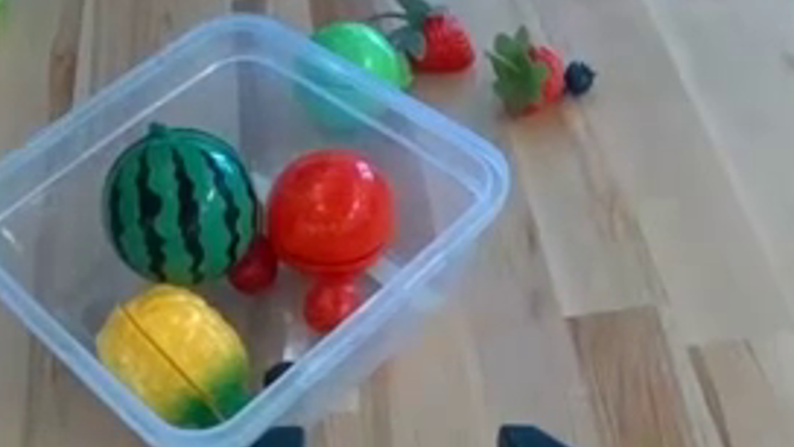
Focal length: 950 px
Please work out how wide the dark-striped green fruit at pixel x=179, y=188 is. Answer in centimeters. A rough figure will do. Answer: In reality, the dark-striped green fruit at pixel x=179, y=188 is 6 centimeters wide.
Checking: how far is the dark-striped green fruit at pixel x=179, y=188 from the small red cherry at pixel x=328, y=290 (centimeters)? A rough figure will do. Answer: Measured in 3D, the distance from the dark-striped green fruit at pixel x=179, y=188 to the small red cherry at pixel x=328, y=290 is 7 centimeters.
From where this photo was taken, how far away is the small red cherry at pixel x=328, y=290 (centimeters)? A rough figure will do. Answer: Relative to the camera, the small red cherry at pixel x=328, y=290 sits at a depth of 39 centimeters.
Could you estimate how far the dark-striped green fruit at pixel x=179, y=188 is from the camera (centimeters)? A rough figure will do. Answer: The distance between the lens and the dark-striped green fruit at pixel x=179, y=188 is 37 centimeters.
